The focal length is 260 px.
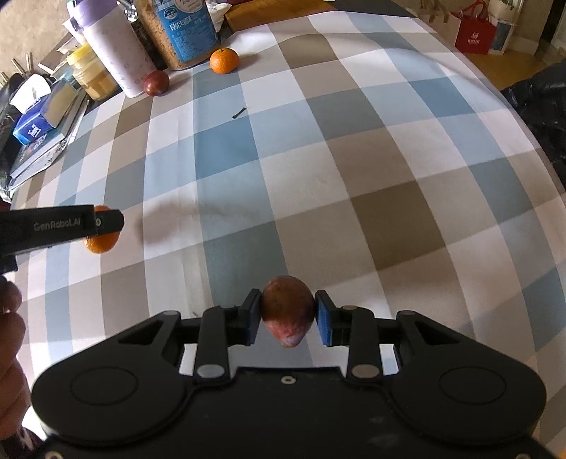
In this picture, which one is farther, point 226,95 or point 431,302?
point 226,95

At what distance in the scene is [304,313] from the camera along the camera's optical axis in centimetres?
12.6

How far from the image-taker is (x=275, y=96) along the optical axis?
0.266m

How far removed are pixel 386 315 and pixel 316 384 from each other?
0.140 meters

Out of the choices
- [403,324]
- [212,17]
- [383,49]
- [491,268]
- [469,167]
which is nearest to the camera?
[403,324]

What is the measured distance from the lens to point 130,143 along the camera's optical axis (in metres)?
0.278

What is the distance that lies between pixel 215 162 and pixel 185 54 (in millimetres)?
204

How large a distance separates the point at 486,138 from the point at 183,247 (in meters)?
0.328

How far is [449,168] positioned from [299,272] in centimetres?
16.7

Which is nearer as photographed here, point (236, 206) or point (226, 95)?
point (236, 206)

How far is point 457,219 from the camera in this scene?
0.191m

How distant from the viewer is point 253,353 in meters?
0.179

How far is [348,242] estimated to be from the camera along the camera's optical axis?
0.199 m

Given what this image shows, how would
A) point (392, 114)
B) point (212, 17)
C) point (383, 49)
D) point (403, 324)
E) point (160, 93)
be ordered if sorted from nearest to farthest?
point (403, 324), point (392, 114), point (383, 49), point (160, 93), point (212, 17)

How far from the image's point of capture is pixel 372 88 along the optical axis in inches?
9.96

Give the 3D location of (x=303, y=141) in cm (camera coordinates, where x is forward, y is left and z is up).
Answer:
(23.8, -1.3, 8.5)

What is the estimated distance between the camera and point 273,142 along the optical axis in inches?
9.50

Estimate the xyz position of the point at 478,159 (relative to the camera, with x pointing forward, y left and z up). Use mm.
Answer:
(208, -188, 73)

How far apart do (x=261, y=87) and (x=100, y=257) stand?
26.2 centimetres

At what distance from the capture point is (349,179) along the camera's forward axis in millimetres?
217

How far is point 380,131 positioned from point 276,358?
21.9cm

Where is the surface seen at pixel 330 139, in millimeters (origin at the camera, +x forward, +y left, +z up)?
(234, -38, 85)

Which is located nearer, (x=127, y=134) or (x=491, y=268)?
(x=491, y=268)
